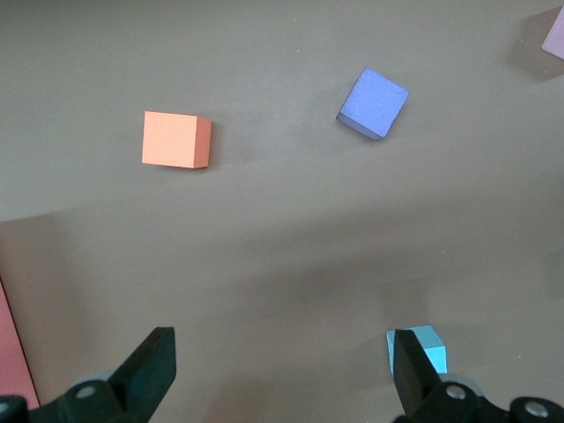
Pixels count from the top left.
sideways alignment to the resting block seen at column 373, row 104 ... 8 cm to the right
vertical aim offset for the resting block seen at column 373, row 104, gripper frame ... 14 cm up
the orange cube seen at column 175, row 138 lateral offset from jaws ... 14 cm to the left
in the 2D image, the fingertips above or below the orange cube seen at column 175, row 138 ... below
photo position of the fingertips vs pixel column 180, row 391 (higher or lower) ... higher
